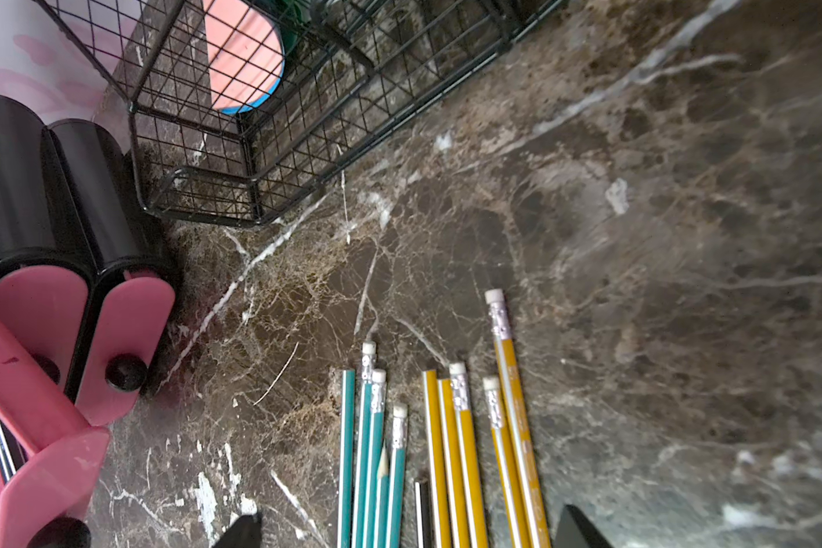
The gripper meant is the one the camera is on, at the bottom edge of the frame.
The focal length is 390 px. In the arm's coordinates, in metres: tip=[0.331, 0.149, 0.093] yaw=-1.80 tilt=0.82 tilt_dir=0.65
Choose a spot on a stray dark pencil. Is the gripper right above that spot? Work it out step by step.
Stray dark pencil: pixel (425, 545)
Where the gripper would land: (523, 457)
Gap right in the image: about -0.049 m
Gap up in the image: about -0.050 m
Image right, in the arm's axes = (cos(yaw), sin(yaw)) = (cos(-1.80), sin(-1.80)) = (-0.227, -0.974)
Image up, in the arm's axes = (-sin(yaw), cos(yaw)) = (0.974, -0.227)
Move = gap right * image right + gap up * image up = -0.049 * (-0.227, -0.974) + (-0.050) * (0.974, -0.227) = (-0.038, 0.059) m
Target = tip + move = (0.331, 0.149) + (-0.038, 0.059) = (0.293, 0.208) m
Length of the move = sqrt((-0.038)^2 + 0.059^2) = 0.070 m
Lined up (within 0.02 m)? 0.070 >= 0.02, so no
